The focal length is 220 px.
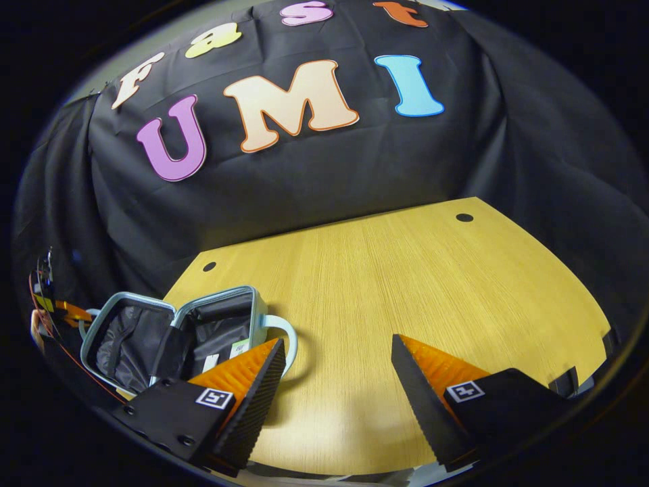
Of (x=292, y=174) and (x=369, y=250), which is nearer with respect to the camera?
(x=369, y=250)

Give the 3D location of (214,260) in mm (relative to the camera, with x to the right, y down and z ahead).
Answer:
(-410, 69, 733)

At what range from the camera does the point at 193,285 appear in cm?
62.4

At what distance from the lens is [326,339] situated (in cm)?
35.5

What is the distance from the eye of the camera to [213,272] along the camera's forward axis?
2.177ft

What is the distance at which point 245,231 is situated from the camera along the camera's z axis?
742 mm

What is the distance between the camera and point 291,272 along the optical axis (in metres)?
0.56

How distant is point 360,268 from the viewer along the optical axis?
50.5 centimetres

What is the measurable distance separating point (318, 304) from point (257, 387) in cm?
36.1

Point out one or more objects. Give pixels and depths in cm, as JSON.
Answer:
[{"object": "wooden table", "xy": [389, 291], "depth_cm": 42.0}, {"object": "small suitcase", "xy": [172, 331], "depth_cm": 33.4}]

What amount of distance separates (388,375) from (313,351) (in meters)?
0.14

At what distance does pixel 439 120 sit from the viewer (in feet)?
1.73

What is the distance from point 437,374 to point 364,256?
46.5 cm

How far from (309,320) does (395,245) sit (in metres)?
0.31

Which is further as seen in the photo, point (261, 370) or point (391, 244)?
point (391, 244)

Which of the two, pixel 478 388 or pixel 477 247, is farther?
pixel 477 247

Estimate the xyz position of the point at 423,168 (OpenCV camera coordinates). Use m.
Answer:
(0.322, -0.284, 0.624)

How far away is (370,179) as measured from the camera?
0.65 metres
